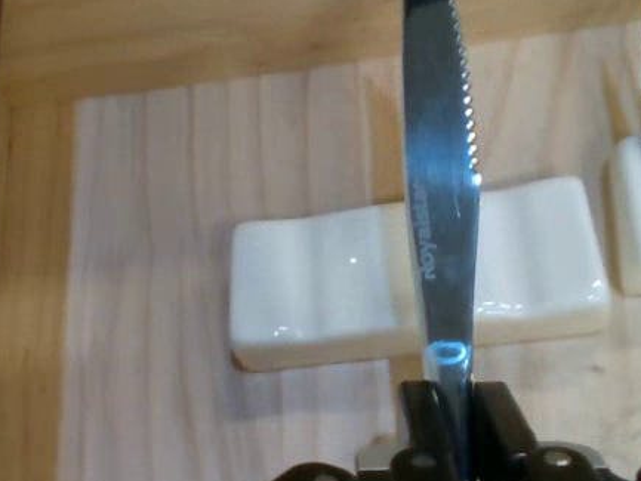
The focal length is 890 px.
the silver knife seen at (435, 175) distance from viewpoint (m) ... 0.181
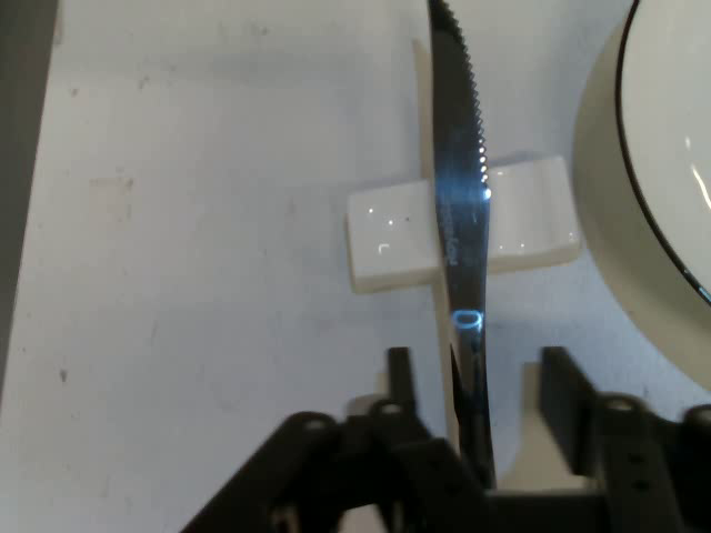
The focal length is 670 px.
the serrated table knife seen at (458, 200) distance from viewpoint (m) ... 0.218
